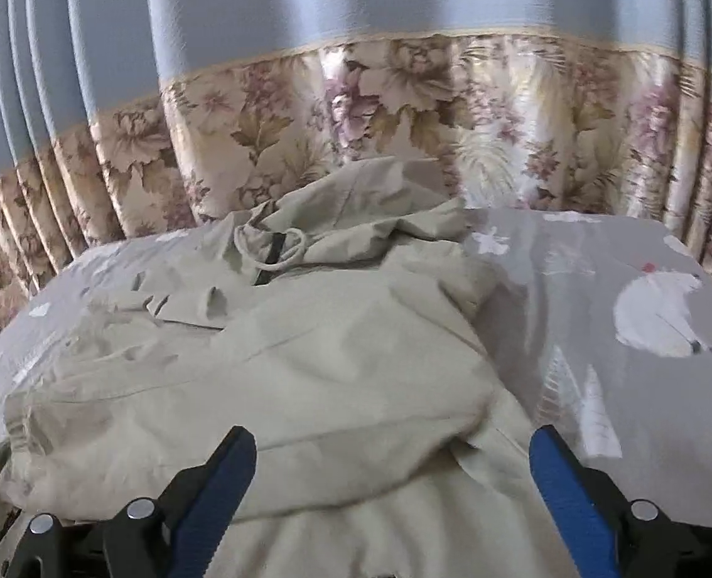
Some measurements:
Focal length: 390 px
Tell me the distance from the viewpoint to the bed at (670, 429). Tell me briefly.
Answer: Roughly 177 mm from the viewpoint.
In terms of distance to the camera, which is greater: pixel (299, 312) or the sleeve at (262, 404)? Answer in a sentence.
Answer: Pixel (299, 312) is farther.
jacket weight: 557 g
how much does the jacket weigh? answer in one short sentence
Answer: The jacket weighs 557 g.
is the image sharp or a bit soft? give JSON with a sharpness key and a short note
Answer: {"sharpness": "slightly soft", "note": "fine fabric detail looks smoothed, but the main shapes are clear"}
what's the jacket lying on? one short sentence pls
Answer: The jacket is lying on a bed with a grey patterned cover.
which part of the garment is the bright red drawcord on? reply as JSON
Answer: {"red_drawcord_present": false, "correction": "the drawcord is pale beige, not red, and sits near the top of the garment"}
